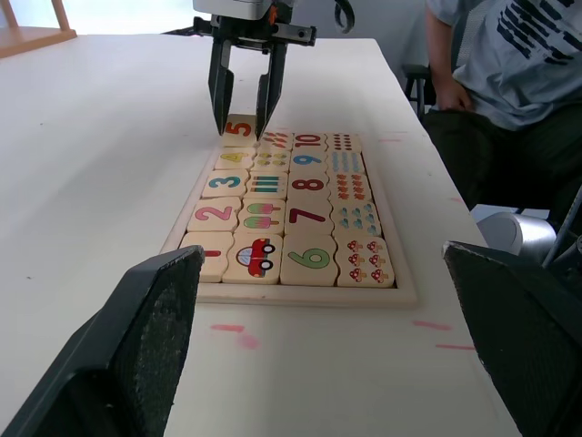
Question: is the number tile at column 307, row 264 over 4 cm wide
Answer yes or no.
Answer: no

Question: What's the camera's distance to the number tile at column 307, row 264 in centimetres? Round it.
Answer: About 18 cm from the camera.

